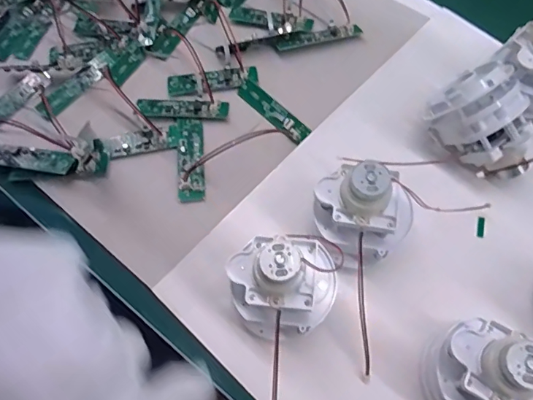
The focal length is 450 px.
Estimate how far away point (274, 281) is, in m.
0.261
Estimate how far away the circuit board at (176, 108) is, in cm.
39.3
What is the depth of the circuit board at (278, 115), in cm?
39.1
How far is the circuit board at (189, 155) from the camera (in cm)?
37.4
